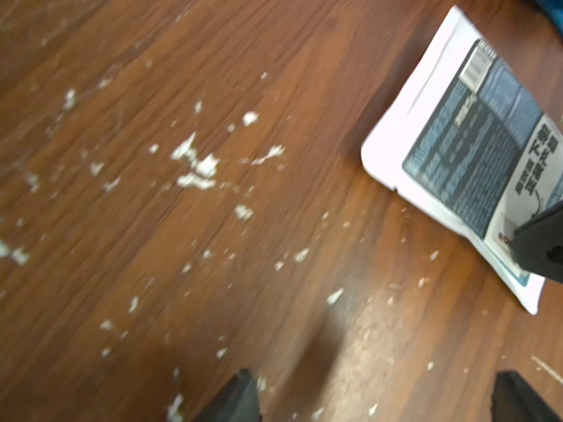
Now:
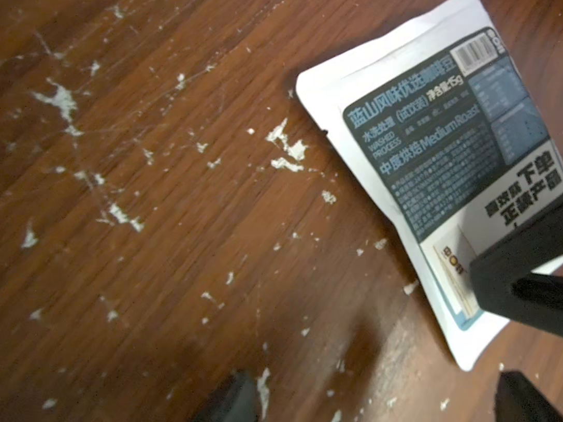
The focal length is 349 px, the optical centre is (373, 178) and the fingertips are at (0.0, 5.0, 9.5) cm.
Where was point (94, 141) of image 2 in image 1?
out of view
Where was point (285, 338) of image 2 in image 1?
[199, 362]
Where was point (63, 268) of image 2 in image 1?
out of view
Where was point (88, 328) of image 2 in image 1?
out of view
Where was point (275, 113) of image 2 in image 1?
[181, 128]
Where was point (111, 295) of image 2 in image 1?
out of view
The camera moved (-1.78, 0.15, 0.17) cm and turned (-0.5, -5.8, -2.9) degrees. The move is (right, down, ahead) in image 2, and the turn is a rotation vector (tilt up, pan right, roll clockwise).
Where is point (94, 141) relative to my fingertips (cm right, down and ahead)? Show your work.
In image 1: out of view, so can't triangulate
Depth by eye ≈ 10.5 cm
Right of the camera = (x − centre x) × depth / focal length = (94 − 373) × 10.5 / 349 = -8.4 cm
Down from the camera = (y − centre y) × depth / focal length = (141 − 178) × 10.5 / 349 = -1.1 cm
Offset = (right, down, depth) − fingertips = (-8.4, -1.1, 10.5) − (0.0, 5.0, 9.5) = (-8.4, -6.1, 1.0) cm
Would closing now pinch that exact spot? no
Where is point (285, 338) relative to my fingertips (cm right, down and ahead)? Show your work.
In image 1: (199, 362)
Lens distortion: small
With the camera's turn undone = (199, 362) rotated by (0.5, 5.8, 2.9) degrees = (233, 342)
Parallax in x = 233 − 285 = -52 px
Pixels from centre = 233 − 373 = -140 px
Depth = (focal length × move right − pixels from centre × move ahead) / parallax = (349 × (-1.78) − (-140) × 0.17) / (-52) = (-621.22 − (-23.8)) / (-52) = -597.42 / (-52) = 11.5 cm
Right of the camera ≈ -2.9 cm
Down from the camera ≈ 4.9 cm
Offset = (right, down, depth) − fingertips = (-2.9, 4.9, 11.5) − (0.0, 5.0, 9.5) = (-2.9, -0.1, 2.0) cm
Would closing now pinch that exact spot? no
